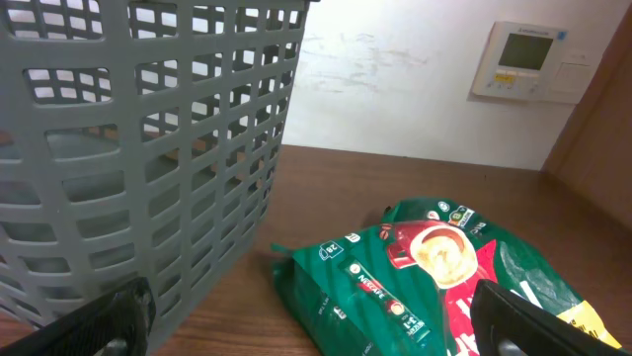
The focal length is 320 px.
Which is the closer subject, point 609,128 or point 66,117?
point 66,117

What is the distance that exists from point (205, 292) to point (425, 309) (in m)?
0.185

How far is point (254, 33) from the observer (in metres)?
0.198

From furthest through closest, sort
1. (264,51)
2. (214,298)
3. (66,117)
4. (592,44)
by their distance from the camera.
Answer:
(592,44), (214,298), (264,51), (66,117)

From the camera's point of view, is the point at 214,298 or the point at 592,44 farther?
the point at 592,44

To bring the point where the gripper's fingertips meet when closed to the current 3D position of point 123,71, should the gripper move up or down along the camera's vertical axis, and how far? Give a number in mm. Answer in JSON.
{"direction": "up", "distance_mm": 77}

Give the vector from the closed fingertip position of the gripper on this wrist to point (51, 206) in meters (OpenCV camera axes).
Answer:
(-0.111, -0.022, 0.040)

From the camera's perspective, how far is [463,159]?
0.660 meters

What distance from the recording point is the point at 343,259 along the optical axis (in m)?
0.253

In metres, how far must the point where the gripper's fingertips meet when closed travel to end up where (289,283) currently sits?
0.189

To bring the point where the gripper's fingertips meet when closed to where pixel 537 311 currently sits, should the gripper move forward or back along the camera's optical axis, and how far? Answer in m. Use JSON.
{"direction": "back", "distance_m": 0.023}

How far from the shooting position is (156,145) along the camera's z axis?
0.155 m

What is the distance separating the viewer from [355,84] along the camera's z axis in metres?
0.575

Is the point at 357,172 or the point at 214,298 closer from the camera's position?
the point at 214,298

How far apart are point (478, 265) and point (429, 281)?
0.049m

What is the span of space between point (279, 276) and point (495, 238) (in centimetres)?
19.6

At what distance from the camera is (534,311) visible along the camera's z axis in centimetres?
7.3

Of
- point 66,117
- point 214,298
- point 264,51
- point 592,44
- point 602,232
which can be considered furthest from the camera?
point 592,44

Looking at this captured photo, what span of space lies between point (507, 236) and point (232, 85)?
26.9 cm

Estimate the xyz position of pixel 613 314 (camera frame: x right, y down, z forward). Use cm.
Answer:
(32.3, 14.8, 34.3)

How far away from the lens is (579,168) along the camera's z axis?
61.5cm

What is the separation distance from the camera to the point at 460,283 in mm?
248

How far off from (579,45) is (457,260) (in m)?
0.545

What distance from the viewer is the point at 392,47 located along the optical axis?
546mm

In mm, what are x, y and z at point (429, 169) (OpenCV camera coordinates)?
(221, -14, 610)

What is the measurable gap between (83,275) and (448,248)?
0.251 meters

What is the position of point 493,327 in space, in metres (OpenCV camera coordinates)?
(0.047, 0.040, 0.084)
